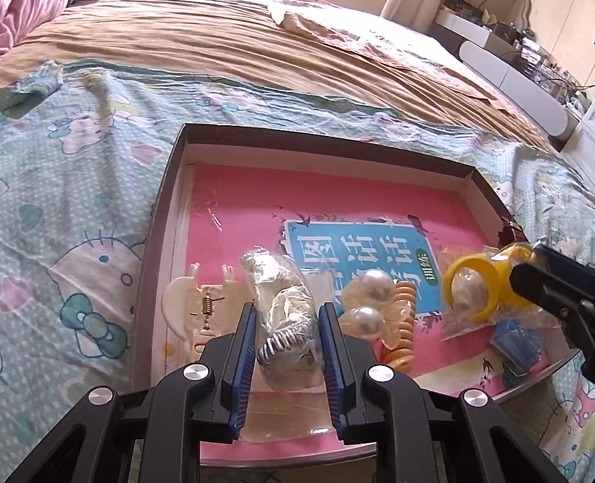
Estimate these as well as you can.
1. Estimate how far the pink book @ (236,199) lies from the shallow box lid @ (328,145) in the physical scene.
9.4 centimetres
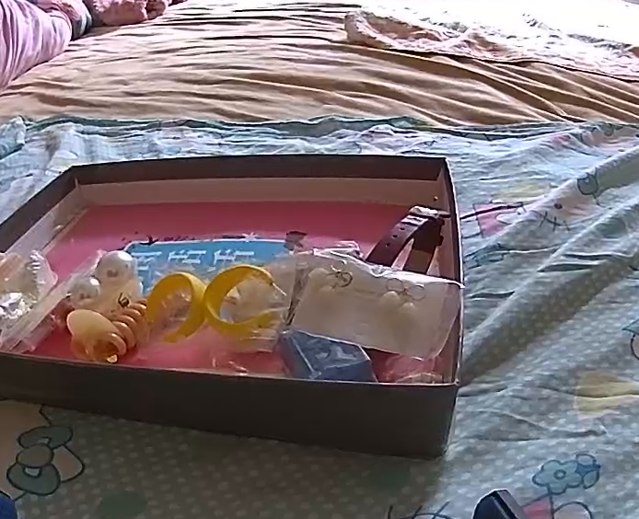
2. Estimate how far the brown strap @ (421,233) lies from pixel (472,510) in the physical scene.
15.0 centimetres
